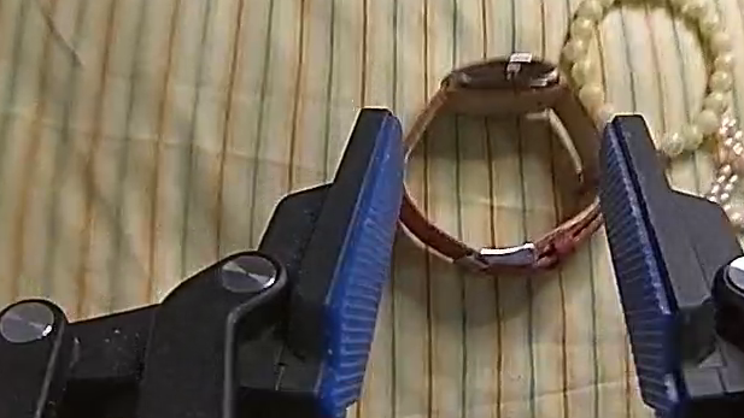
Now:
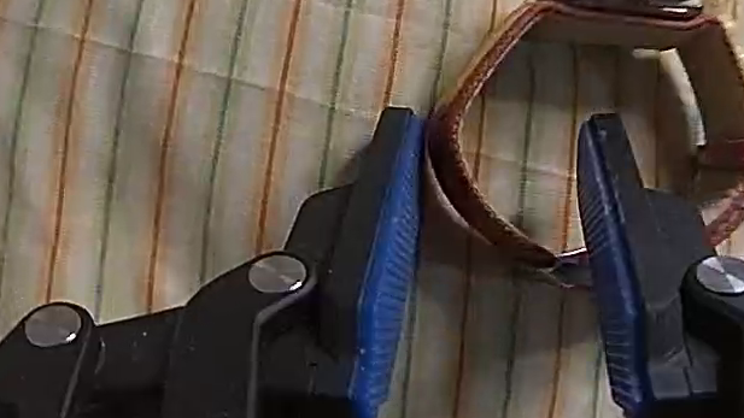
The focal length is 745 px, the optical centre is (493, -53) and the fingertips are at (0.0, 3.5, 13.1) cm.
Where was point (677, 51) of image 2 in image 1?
[553, 111]
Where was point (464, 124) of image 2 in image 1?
[413, 174]
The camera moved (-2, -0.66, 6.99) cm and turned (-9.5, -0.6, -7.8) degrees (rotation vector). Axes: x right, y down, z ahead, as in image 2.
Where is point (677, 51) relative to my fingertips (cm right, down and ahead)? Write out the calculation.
In image 1: (553, 111)
Lens distortion: small
Corrected for the turn = (553, 111) rotated by (9.5, 0.6, 7.8) degrees = (545, -8)
Parallax in x = 545 - 677 = -132 px
Pixels from centre = 545 - 493 = 52 px
Depth = (focal length × move right - pixels from centre × move ahead) / parallax = (745 × (-2) - 52 × 6.99) / (-132) = (-1490 - 363.48) / (-132) = -1853.48 / (-132) = 14.0 cm
Right of the camera = (x - centre x) × depth / focal length = (677 - 493) × 14.0 / 745 = 3.5 cm
Down from the camera = (y - centre y) × depth / focal length = (51 - (-53)) × 14.0 / 745 = 2.0 cm
Offset = (right, down, depth) - fingertips = (3.5, 2.0, 14.0) - (0.0, 3.5, 13.1) = (3.5, -1.5, 0.9) cm
Between the fingers? maybe
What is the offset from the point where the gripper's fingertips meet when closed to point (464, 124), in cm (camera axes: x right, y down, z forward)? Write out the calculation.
In image 1: (413, 174)
Lens distortion: too large to triangulate
Depth by eye ≈ 13.0 cm
Right of the camera = (x - centre x) × depth / focal length = (464 - 493) × 13.0 / 745 = -0.5 cm
Down from the camera = (y - centre y) × depth / focal length = (124 - (-53)) × 13.0 / 745 = 3.1 cm
Offset = (right, down, depth) - fingertips = (-0.5, 3.1, 13.0) - (0.0, 3.5, 13.1) = (-0.5, -0.4, -0.1) cm
Between the fingers? yes
